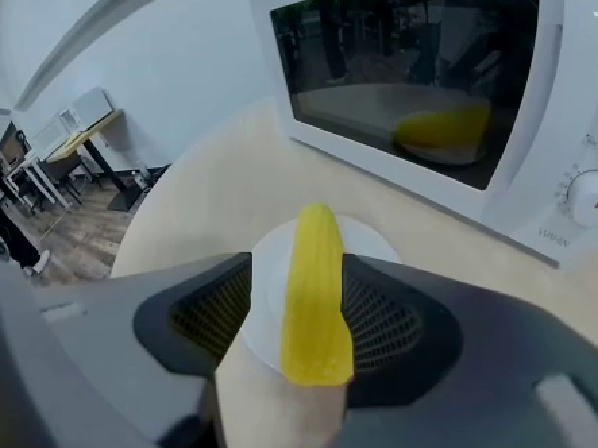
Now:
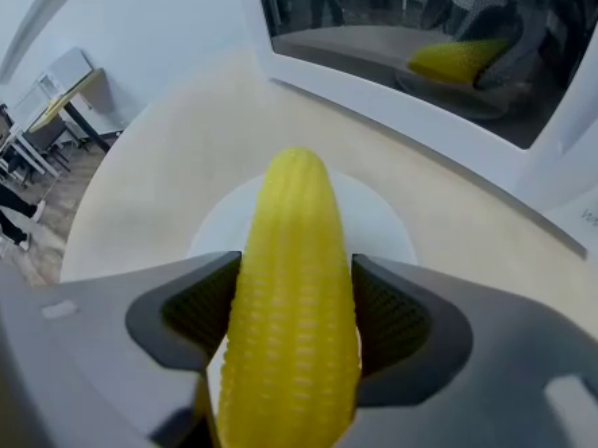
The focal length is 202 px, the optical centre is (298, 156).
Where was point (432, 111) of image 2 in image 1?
[416, 168]
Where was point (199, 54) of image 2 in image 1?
[215, 104]
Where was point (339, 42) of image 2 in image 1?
[347, 116]
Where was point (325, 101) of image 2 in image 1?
[337, 159]
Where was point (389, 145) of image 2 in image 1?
[387, 193]
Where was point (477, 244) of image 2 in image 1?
[457, 264]
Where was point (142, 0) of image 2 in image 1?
[164, 51]
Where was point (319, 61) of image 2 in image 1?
[332, 130]
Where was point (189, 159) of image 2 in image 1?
[228, 206]
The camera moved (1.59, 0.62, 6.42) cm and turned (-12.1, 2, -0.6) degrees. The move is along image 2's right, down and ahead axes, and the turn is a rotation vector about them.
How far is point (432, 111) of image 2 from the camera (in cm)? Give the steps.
In image 1: (416, 168)
Lens distortion: too large to triangulate
Depth by eye ≈ 13.7 cm
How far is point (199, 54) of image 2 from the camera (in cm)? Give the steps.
In image 1: (215, 104)
Lens distortion: too large to triangulate
Depth by eye ≈ 110.4 cm
